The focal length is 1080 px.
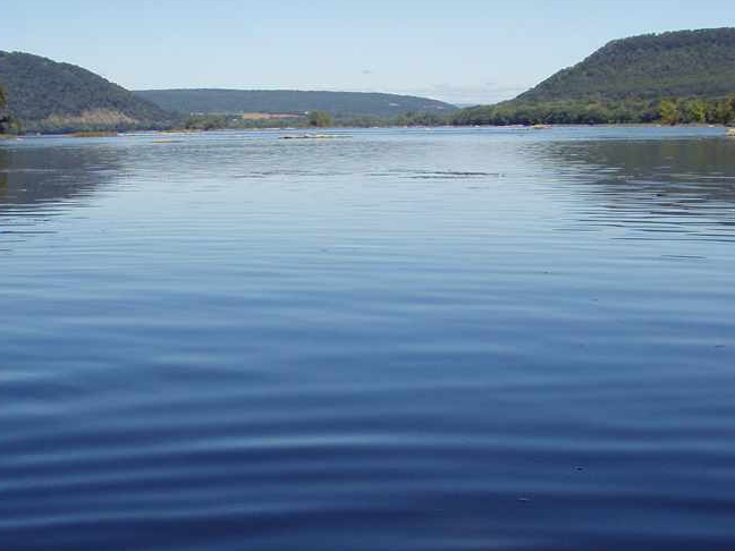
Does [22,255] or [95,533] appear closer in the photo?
[95,533]

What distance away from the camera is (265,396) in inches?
394

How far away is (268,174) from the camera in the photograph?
181ft

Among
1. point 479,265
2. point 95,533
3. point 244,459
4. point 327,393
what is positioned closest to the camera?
point 95,533

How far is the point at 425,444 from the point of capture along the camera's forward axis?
8.60 meters

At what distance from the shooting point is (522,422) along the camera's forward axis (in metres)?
9.24

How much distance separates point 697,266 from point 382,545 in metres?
13.8

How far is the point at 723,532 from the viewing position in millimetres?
6807

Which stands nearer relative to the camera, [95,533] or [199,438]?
[95,533]

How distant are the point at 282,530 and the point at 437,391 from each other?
12.2 feet

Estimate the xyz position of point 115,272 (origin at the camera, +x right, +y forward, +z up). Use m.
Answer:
(-4.44, 18.90, 0.05)

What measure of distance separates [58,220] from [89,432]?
71.7ft

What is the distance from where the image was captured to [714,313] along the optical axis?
1451 cm

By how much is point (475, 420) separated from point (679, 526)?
2.66 meters

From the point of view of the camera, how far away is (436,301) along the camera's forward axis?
50.7ft

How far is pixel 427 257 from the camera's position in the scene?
20395 mm

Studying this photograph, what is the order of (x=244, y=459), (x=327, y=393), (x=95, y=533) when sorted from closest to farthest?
(x=95, y=533) → (x=244, y=459) → (x=327, y=393)

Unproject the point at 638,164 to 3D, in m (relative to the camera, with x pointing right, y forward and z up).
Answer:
(14.96, 60.97, 6.10)

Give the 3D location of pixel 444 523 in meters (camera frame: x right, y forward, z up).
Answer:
(0.49, 6.90, -1.59)

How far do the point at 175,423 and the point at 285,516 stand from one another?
8.05 ft

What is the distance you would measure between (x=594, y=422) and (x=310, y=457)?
2567 millimetres

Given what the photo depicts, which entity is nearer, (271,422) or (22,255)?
(271,422)

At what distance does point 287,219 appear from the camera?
28.8 m
